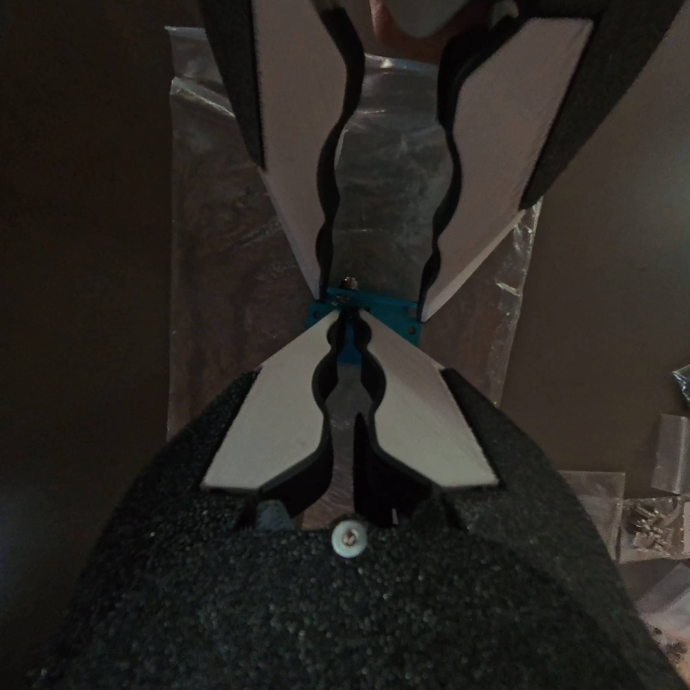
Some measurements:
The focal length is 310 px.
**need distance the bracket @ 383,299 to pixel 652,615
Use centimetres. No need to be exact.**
approximately 24 centimetres

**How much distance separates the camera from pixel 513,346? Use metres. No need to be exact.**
approximately 0.16 metres

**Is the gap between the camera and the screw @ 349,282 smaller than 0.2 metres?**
yes

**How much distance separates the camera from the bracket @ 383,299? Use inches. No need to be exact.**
approximately 6 inches

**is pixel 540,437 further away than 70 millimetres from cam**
yes

